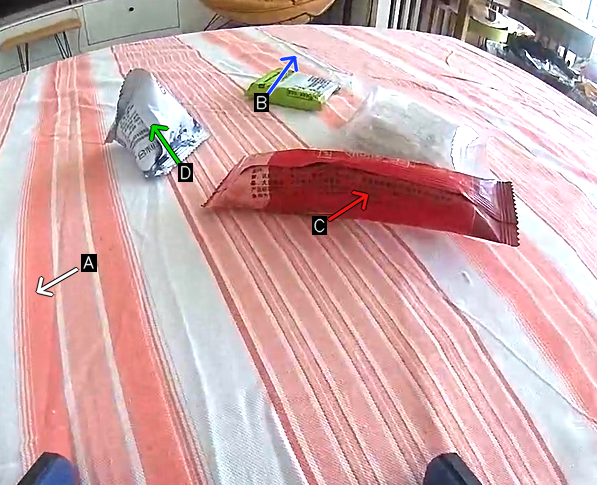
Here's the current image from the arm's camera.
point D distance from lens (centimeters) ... 20.4
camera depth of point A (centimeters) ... 14.6
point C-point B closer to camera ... point C
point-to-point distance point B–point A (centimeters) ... 35.0
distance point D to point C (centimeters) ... 11.5
